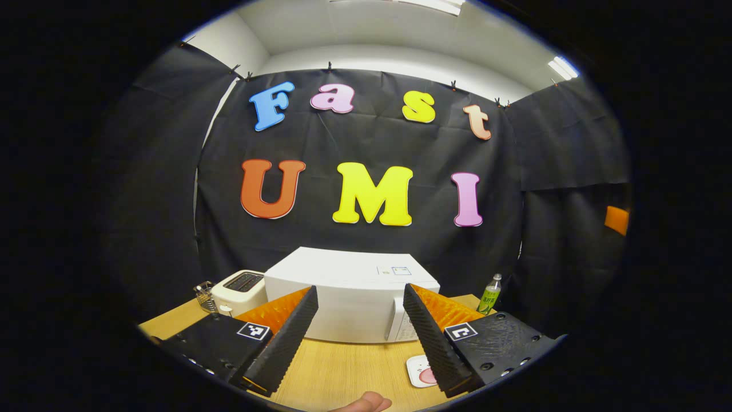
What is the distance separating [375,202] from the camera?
770 millimetres

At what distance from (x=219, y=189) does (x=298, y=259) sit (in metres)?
0.58

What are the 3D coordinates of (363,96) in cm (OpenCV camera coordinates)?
(0.1, -65.8, 78.4)

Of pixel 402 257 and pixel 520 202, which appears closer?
pixel 402 257

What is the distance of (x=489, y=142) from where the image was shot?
0.79m

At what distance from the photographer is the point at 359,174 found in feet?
2.55

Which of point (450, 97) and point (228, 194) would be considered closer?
point (228, 194)

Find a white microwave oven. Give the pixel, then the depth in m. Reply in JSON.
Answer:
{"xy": [349, 297], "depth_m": 0.337}

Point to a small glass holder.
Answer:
(203, 294)

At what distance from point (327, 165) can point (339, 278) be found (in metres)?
0.56

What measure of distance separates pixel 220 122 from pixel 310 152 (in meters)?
0.59

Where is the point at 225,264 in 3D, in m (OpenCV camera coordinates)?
(-0.677, 0.312, 0.664)

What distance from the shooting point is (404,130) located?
0.80 metres

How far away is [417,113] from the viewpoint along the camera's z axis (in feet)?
2.62

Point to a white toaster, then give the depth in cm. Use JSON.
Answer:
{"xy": [237, 290], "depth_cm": 34.0}

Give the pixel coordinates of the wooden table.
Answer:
[343, 372]

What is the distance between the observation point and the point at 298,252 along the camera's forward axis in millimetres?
545

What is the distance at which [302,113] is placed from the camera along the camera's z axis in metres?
0.75

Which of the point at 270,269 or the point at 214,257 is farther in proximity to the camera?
the point at 214,257

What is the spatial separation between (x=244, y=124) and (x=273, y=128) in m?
0.18

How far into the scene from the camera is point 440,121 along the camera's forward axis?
0.80 m
